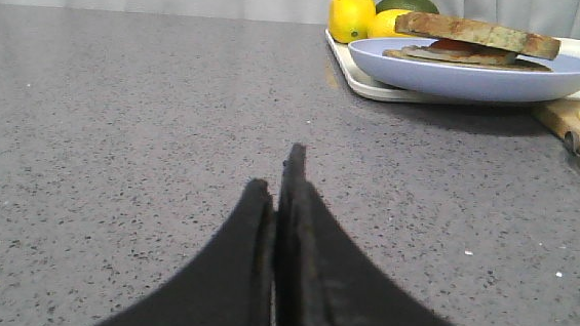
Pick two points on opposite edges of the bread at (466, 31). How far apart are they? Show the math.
True size ≈ 14.0 cm
Opposite edges: (396, 19), (558, 48)
Size in the image = sqrt((558 - 396)^2 + (48 - 19)^2) = 165 px
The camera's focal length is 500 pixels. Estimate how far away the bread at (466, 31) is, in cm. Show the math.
Depth = focal length * true size / size in the image = 500 * 14.0 / 165 = 42.4 cm
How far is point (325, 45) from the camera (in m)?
0.66
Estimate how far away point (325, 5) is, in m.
0.78
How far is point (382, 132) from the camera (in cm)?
39.9
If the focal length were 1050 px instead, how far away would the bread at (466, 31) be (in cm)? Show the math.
Depth = focal length * true size / size in the image = 1050 * 14.0 / 165 = 89.1 cm
